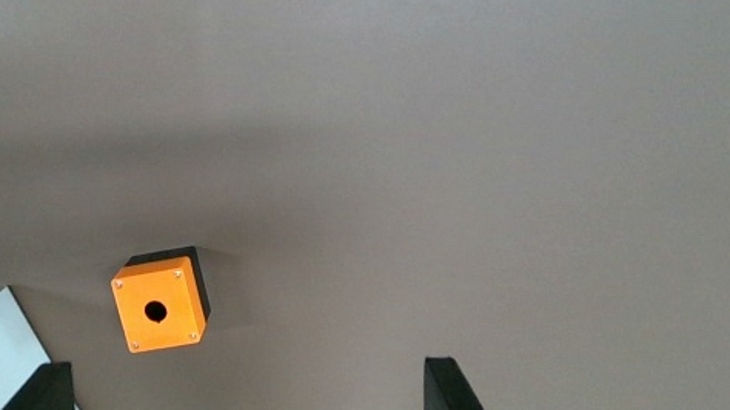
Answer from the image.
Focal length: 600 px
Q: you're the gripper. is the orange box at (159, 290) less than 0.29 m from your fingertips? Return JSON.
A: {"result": false}
